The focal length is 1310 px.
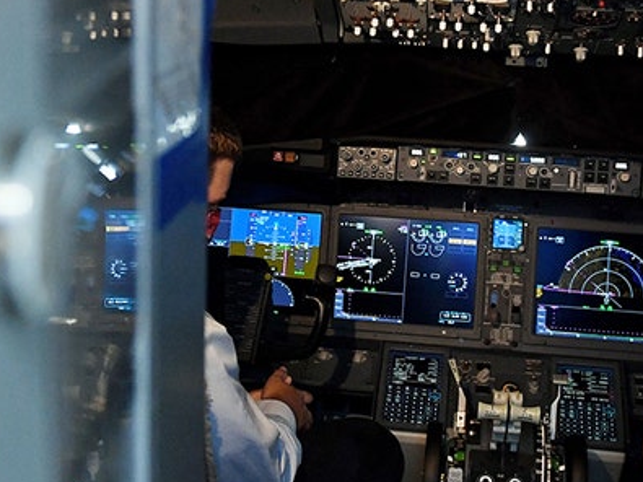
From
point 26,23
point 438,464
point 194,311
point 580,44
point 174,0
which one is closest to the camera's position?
point 26,23

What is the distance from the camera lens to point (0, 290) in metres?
0.63

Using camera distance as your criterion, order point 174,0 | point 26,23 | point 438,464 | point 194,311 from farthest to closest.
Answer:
point 438,464
point 194,311
point 174,0
point 26,23

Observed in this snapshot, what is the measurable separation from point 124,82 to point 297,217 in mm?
3732

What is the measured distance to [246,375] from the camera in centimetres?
444

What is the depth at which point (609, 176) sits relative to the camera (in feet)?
14.4

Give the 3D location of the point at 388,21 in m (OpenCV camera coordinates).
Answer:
(0.22, -0.75, 4.56)

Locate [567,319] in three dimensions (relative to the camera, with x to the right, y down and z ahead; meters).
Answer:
(0.82, 0.27, 4.51)

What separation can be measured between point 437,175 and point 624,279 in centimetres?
71

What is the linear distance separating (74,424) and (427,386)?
3.71 meters

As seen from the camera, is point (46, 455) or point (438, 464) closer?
point (46, 455)

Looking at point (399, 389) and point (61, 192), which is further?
point (399, 389)

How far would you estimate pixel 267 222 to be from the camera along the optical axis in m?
4.60

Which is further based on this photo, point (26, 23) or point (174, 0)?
point (174, 0)

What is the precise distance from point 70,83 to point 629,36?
4060 millimetres

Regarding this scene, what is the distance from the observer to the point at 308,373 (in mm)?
4484

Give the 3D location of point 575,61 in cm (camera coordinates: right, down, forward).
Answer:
(89, -63, 478)

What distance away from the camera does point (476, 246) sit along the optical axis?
455cm

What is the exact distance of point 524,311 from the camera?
4.51 meters

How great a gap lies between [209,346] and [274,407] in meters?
0.53

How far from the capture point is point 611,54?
4.72 m

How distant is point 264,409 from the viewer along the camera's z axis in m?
2.97

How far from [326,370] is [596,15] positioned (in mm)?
1454
